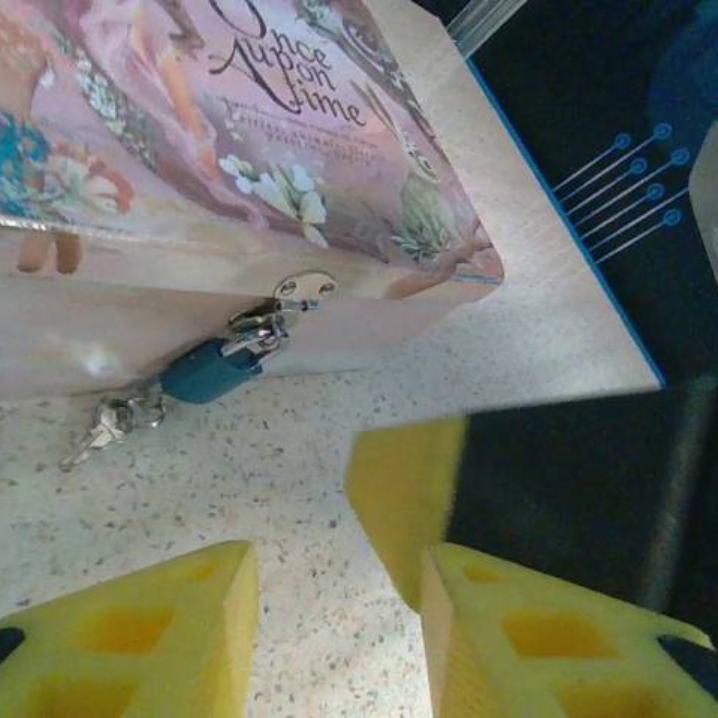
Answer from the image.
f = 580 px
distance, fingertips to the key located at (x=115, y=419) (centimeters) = 12.5
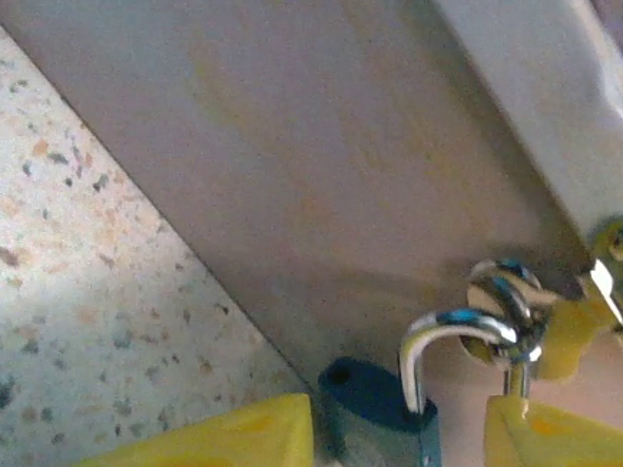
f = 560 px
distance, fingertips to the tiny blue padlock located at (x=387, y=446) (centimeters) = 1.1
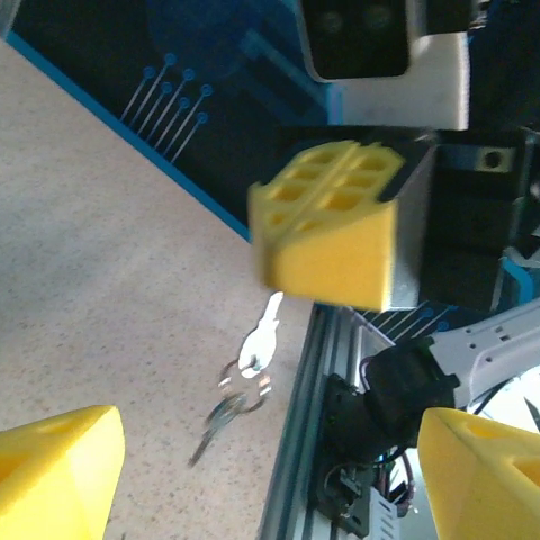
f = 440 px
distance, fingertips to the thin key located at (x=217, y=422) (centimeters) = 33.3
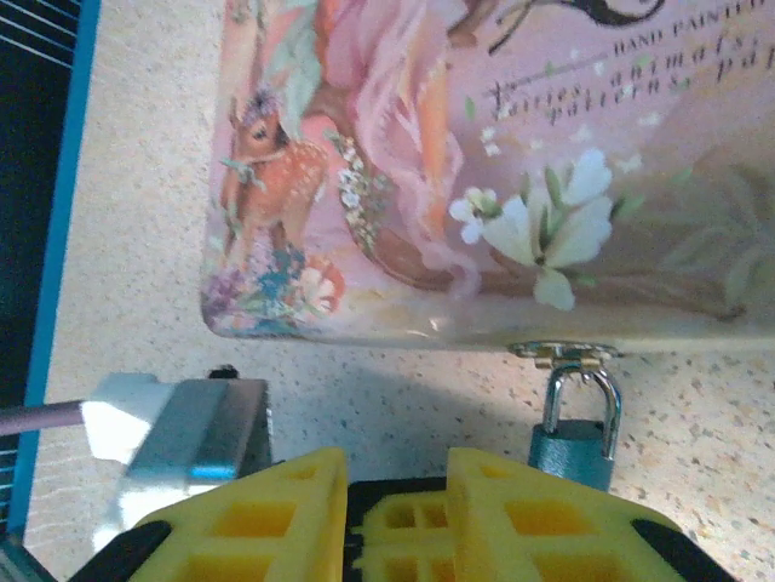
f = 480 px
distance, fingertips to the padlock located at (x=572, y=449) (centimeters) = 5.9
